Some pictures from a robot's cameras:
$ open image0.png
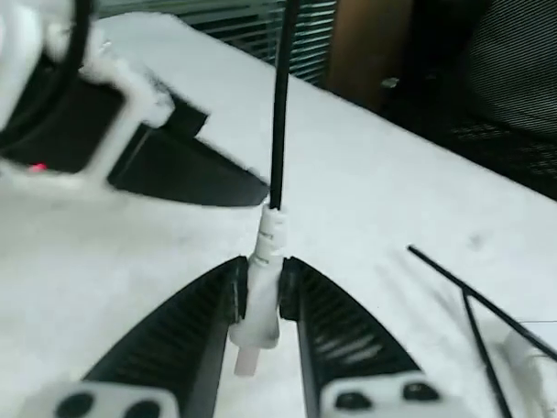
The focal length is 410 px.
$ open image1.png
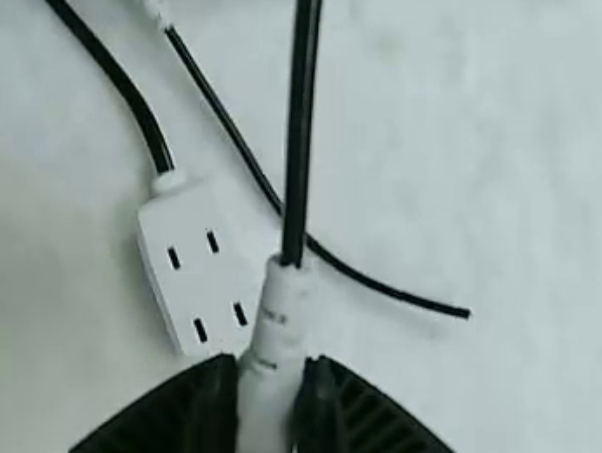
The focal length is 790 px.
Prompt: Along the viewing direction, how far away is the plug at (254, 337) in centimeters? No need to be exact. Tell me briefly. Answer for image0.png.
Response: The plug at (254, 337) is at a depth of 14 cm.

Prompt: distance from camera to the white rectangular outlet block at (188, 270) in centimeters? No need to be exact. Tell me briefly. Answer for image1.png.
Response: Along the camera's viewing axis, the white rectangular outlet block at (188, 270) is 22 cm out.

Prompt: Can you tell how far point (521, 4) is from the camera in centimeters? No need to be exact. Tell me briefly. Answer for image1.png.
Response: From the lens, point (521, 4) is about 26 cm away.

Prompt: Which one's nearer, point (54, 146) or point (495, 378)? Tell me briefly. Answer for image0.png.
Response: Of the two, point (54, 146) and point (495, 378), the one nearest the camera is point (54, 146).

